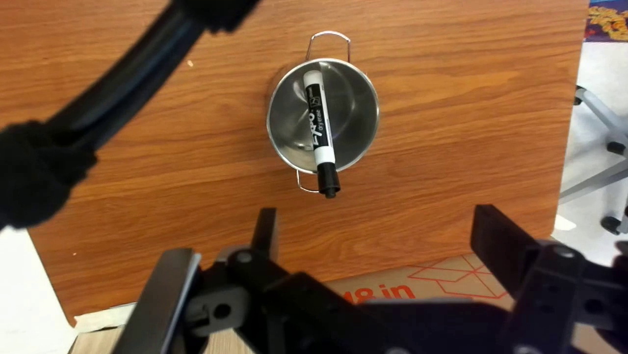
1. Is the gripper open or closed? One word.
Open
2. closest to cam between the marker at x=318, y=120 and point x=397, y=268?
marker at x=318, y=120
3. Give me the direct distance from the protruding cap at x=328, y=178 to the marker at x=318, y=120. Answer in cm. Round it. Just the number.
6
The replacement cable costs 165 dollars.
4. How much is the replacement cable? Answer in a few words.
165 dollars
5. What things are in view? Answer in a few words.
metal pot, marker, wooden table, cardboard box, gripper, black cable, chair legs
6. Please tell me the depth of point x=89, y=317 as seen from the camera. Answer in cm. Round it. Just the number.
41
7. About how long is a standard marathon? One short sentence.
A standard marathon is about 42.2 kilometres long.
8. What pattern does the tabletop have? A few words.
brown wood grain
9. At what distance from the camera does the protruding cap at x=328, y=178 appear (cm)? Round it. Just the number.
31
